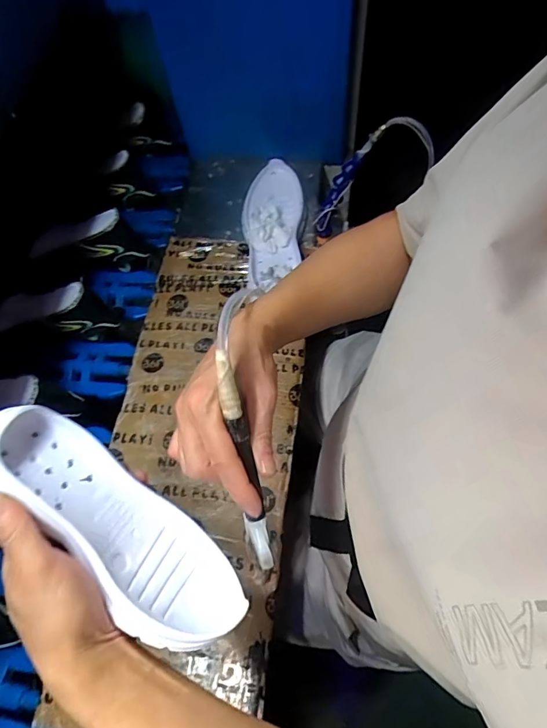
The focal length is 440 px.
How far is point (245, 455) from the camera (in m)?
0.319
